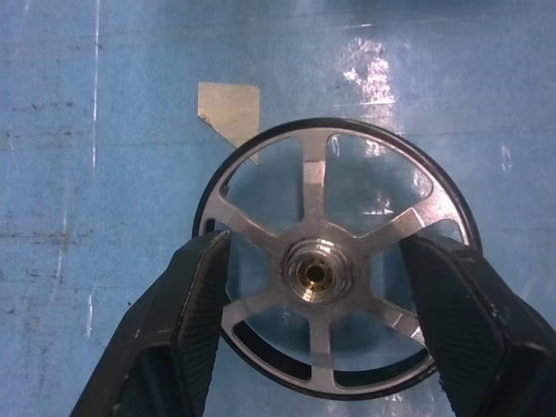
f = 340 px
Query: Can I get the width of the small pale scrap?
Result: approximately 2.4 cm
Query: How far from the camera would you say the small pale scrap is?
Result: approximately 12.8 cm
